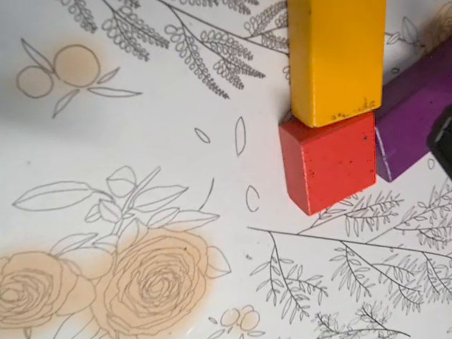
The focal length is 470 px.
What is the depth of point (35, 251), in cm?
13.9
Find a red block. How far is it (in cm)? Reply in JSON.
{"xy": [327, 159], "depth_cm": 16.0}
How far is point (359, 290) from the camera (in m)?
0.221
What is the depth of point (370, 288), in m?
0.225
